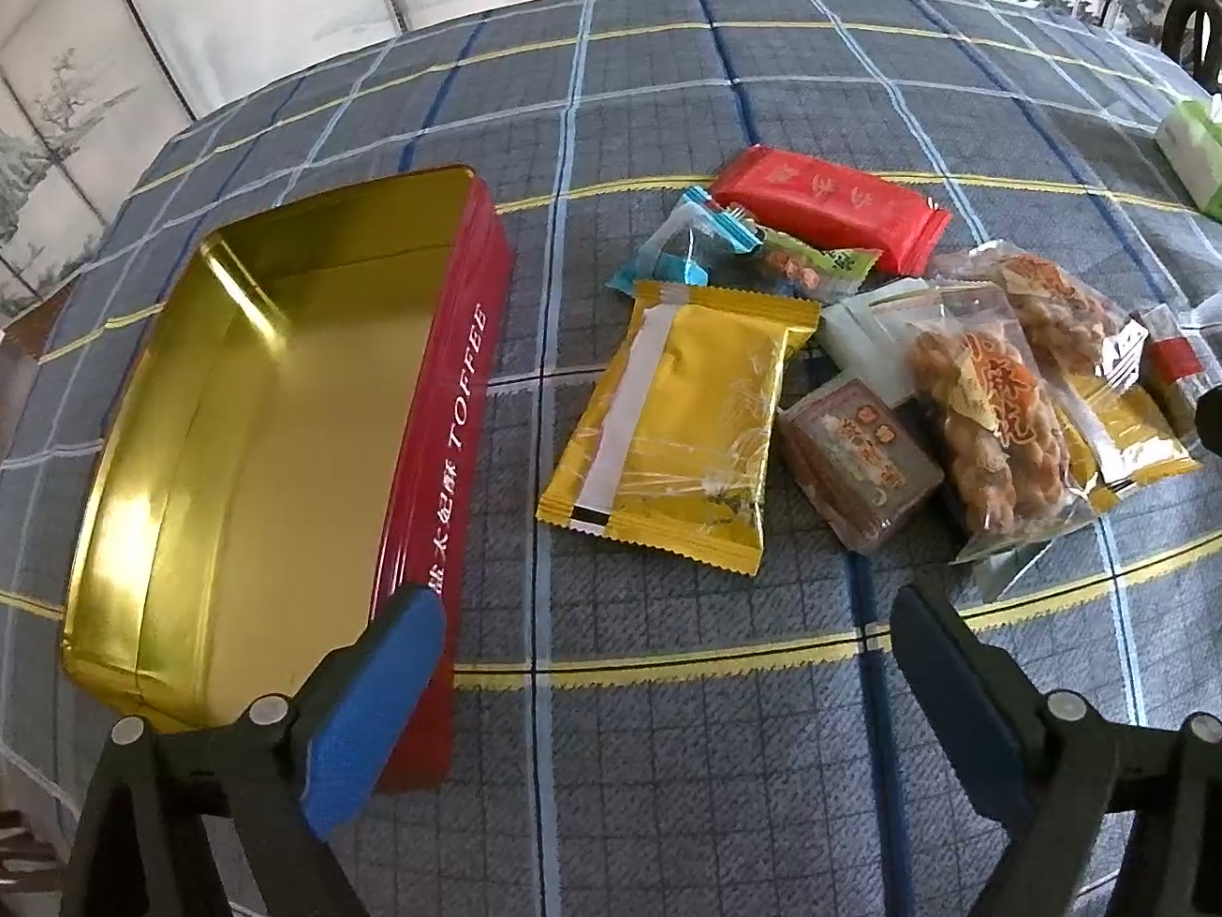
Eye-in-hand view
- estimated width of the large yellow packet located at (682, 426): 64 millimeters.
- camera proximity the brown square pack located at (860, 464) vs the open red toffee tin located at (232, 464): The brown square pack.
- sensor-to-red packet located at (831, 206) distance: 234 millimeters.
